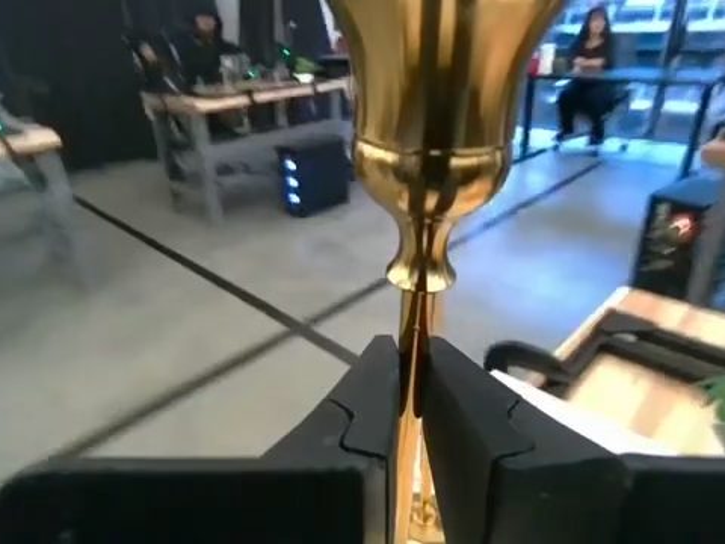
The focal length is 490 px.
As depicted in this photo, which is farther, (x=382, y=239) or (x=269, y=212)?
(x=269, y=212)

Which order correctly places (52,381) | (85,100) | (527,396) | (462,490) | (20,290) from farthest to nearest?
(85,100)
(20,290)
(52,381)
(527,396)
(462,490)

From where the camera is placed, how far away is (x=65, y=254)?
3119mm

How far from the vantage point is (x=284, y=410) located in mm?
1809

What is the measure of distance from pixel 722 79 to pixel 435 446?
464.5cm

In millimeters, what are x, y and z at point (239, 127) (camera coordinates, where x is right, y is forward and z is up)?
(-896, 3574, 1050)

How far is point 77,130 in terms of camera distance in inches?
172.62

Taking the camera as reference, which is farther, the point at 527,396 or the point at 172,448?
the point at 172,448

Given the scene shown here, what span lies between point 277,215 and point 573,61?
292.1cm

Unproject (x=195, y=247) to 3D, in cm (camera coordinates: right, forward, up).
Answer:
(-108.4, 318.6, 16.1)

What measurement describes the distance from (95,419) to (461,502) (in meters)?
2.069

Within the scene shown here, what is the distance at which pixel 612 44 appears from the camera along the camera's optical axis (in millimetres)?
4154

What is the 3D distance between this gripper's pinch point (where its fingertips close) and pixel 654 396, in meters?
0.568

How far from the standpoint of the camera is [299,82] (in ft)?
12.348

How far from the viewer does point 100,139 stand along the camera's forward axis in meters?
4.524

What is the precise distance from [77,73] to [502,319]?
4.161 meters

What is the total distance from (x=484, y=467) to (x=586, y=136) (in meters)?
5.202

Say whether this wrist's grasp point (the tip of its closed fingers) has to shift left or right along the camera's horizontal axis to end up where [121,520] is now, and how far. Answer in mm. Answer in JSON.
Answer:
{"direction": "left", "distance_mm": 29}

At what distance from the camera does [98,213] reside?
151.27 inches

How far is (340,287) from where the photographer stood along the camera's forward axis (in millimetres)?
2626

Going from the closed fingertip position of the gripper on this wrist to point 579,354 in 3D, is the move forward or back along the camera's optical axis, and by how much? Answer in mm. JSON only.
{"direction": "forward", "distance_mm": 505}

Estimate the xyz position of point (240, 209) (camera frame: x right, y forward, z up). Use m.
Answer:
(-0.936, 3.780, 0.482)

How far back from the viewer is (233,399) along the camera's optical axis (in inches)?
73.74

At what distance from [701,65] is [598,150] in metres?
1.053

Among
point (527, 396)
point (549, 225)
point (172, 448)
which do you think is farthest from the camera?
point (549, 225)

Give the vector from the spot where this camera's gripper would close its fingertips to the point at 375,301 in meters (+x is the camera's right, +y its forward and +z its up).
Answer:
(0.054, 2.371, -0.129)

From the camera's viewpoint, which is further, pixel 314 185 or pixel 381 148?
pixel 314 185
